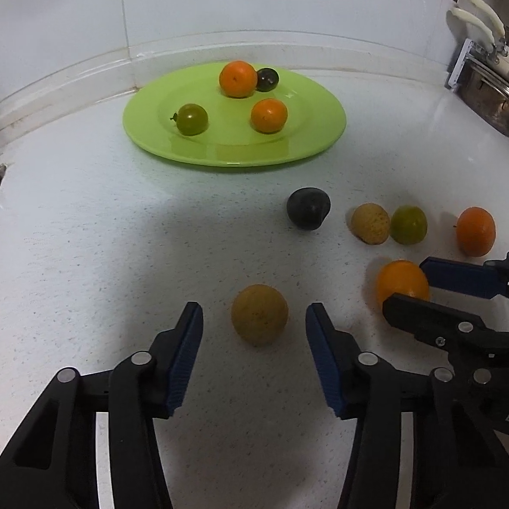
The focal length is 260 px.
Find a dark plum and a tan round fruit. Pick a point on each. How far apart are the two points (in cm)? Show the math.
Dark plum: at (308, 209), depth ~ 15.4 cm
Tan round fruit: at (259, 314), depth ~ 11.4 cm
Difference across the image ~ 5.9 cm
Depth difference = 15.4 - 11.4 = 4.0 cm
Straight-line distance = sqrt(difference across the image**2 + depth difference**2) = sqrt(5.9**2 + 4.0**2) = 7.1 cm
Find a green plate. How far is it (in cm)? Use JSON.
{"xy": [313, 143], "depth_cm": 19.6}
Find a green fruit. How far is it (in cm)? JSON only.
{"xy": [409, 225], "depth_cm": 15.5}
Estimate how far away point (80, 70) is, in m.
0.23
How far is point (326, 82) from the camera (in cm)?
32.2
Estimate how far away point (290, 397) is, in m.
0.11
